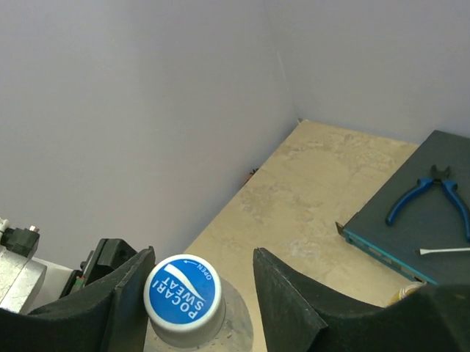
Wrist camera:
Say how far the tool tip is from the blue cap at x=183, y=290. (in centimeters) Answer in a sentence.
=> The gap between the jaw tips and the blue cap at x=183, y=290 is about 3.3cm.
